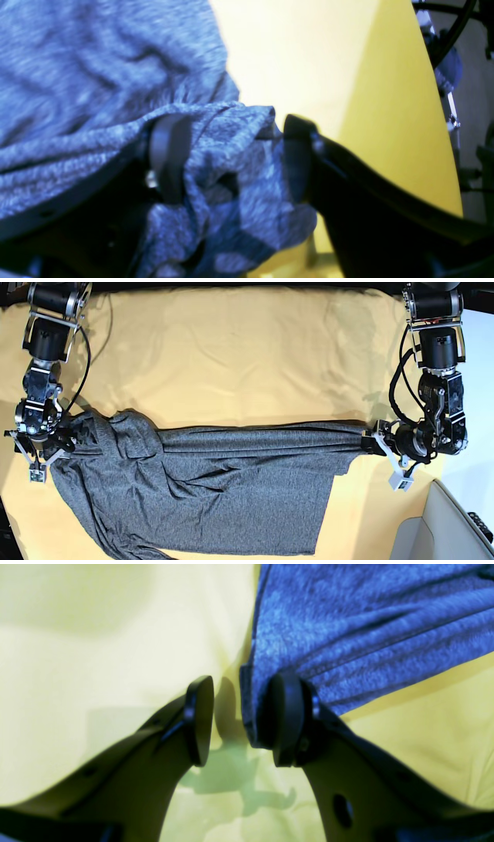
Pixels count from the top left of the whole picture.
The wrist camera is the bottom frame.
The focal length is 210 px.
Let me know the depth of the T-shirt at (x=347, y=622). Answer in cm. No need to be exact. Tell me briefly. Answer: Along the camera's viewing axis, the T-shirt at (x=347, y=622) is 14 centimeters out.
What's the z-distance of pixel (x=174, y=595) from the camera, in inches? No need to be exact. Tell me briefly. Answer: Pixel (x=174, y=595) is at a depth of 5 inches.
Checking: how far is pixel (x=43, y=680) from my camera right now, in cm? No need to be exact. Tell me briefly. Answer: The estimated depth of pixel (x=43, y=680) from the camera is 13 centimeters.
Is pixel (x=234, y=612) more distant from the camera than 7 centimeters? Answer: yep
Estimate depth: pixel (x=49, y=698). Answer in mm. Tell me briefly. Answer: From where the picture was taken, pixel (x=49, y=698) is about 134 millimeters away.
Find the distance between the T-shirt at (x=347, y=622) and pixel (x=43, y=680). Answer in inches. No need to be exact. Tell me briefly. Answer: As the crow flies, the T-shirt at (x=347, y=622) to pixel (x=43, y=680) is 8 inches.
